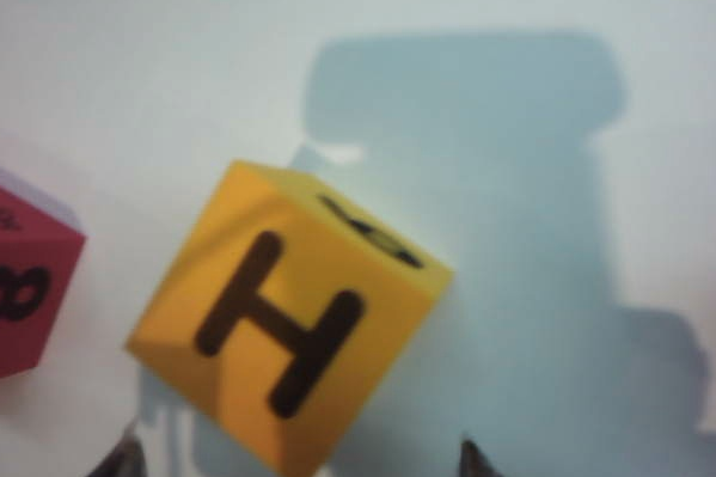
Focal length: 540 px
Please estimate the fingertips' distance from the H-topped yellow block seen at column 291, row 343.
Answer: about 0.02 m
